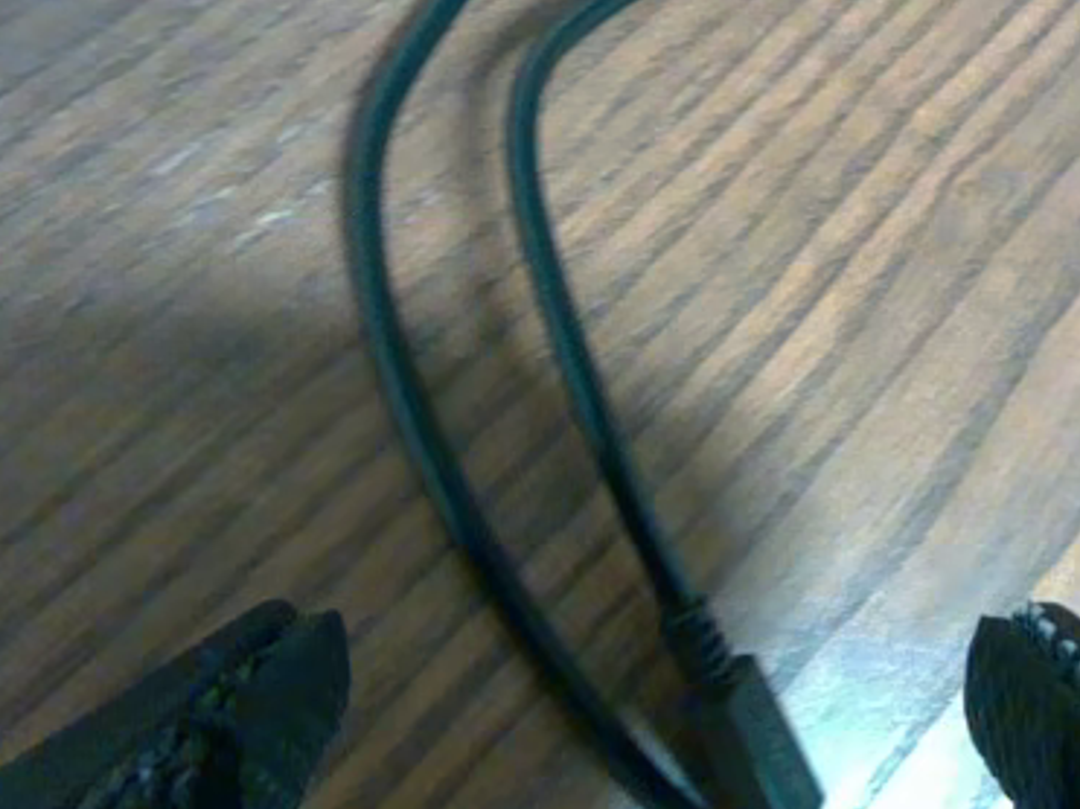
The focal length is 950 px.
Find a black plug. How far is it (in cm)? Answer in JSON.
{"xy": [749, 763], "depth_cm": 11.0}
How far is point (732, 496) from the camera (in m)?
0.12
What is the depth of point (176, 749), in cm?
7.2
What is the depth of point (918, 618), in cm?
12.9
